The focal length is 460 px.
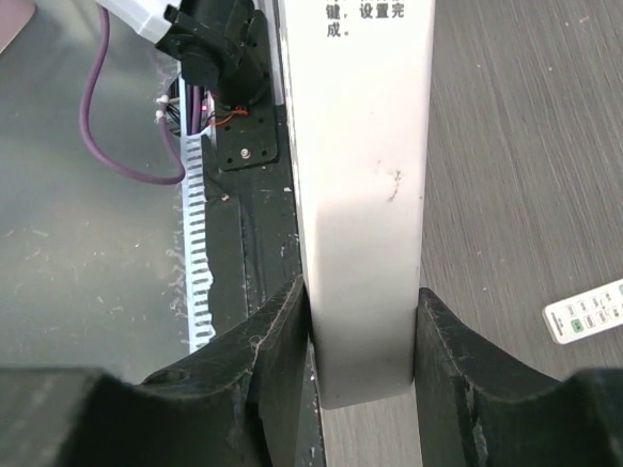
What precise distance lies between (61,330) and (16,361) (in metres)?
0.060

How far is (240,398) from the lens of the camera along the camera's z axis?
0.066 m

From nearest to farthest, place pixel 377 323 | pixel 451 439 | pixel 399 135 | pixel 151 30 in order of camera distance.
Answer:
pixel 451 439 < pixel 399 135 < pixel 377 323 < pixel 151 30

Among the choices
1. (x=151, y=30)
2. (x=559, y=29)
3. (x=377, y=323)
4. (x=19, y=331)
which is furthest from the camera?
(x=19, y=331)

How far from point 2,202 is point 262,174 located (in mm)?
335

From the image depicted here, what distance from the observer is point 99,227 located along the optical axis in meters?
0.560

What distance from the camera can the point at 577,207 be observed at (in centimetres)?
41.0

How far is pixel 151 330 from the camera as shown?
50.7 cm

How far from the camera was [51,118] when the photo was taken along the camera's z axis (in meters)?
0.624

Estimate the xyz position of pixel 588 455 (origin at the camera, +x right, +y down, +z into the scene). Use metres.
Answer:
(0.022, 0.018, 0.035)

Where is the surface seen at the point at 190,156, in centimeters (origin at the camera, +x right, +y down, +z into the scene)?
(-13.5, -8.8, 54.9)

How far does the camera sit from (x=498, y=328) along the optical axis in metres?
0.405

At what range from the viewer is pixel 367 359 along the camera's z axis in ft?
0.413

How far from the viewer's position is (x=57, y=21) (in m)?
0.666

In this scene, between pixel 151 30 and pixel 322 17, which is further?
pixel 151 30

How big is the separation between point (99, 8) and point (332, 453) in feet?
2.022

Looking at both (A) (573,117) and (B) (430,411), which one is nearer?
(B) (430,411)

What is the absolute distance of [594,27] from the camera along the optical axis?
0.447m

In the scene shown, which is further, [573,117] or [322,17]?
[573,117]

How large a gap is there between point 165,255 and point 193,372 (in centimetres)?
46.9

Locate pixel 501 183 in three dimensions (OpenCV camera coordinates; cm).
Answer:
(18.8, -5.0, 43.7)

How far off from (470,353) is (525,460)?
0.036 m

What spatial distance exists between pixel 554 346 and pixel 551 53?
299 millimetres
